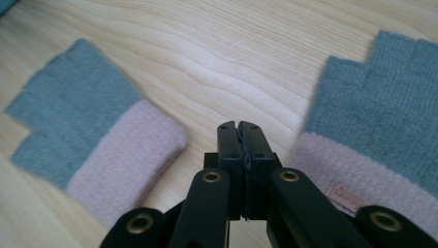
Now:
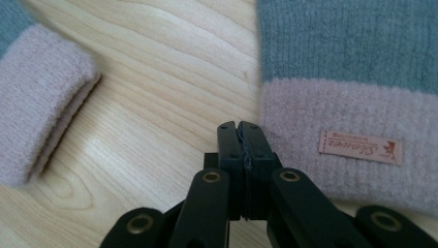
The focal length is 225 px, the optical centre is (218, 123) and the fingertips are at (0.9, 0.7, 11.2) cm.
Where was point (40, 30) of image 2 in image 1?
[145, 105]
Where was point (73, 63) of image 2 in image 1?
[172, 135]
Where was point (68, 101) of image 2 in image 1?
[163, 164]
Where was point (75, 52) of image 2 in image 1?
[172, 125]
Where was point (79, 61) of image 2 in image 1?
[175, 134]
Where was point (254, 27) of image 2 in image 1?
[311, 92]
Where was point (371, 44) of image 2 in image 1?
[393, 137]
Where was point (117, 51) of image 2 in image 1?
[199, 124]
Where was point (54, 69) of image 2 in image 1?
[156, 138]
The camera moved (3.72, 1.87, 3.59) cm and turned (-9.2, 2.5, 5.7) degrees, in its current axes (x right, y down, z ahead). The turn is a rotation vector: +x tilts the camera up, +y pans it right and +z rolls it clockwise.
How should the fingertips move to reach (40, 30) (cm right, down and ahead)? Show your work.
In image 1: (145, 105)
Lens distortion: small
Without the rotation = (145, 105) rotated by (9.2, -2.5, -5.7) degrees = (129, 76)
Disparity in x = 129 - 40 = 89 px
Pixels from centre = 129 - 218 = -89 px
Depth = (focal length × move right - pixels from centre × move ahead) / disparity = (225 × 3.72 - (-89) × 3.59) / 89 = (837 - (-319.51)) / 89 = 1156.51 / 89 = 13.0 cm
Right of the camera = (x - centre x) × depth / focal length = (40 - 218) × 13.0 / 225 = -10.3 cm
Down from the camera = (y - centre y) × depth / focal length = (30 - 123) × 13.0 / 225 = -5.4 cm
From the fingertips = (right, down, depth) - fingertips = (-10.3, -5.4, 13.0) - (0.9, 0.7, 11.2) = (-11.2, -6.1, 1.8) cm
Between the fingers? no
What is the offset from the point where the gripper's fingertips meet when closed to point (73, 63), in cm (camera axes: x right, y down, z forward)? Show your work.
In image 1: (172, 135)
Lens distortion: small
Without the rotation = (172, 135) rotated by (9.2, -2.5, -5.7) degrees = (161, 104)
Disparity in x = 161 - 73 = 88 px
Pixels from centre = 161 - 218 = -57 px
Depth = (focal length × move right - pixels from centre × move ahead) / disparity = (225 × 3.72 - (-57) × 3.59) / 88 = (837 - (-204.63)) / 88 = 1041.63 / 88 = 11.8 cm
Right of the camera = (x - centre x) × depth / focal length = (73 - 218) × 11.8 / 225 = -7.6 cm
Down from the camera = (y - centre y) × depth / focal length = (63 - 123) × 11.8 / 225 = -3.1 cm
From the fingertips = (right, down, depth) - fingertips = (-7.6, -3.1, 11.8) - (0.9, 0.7, 11.2) = (-8.5, -3.8, 0.6) cm
Between the fingers? no
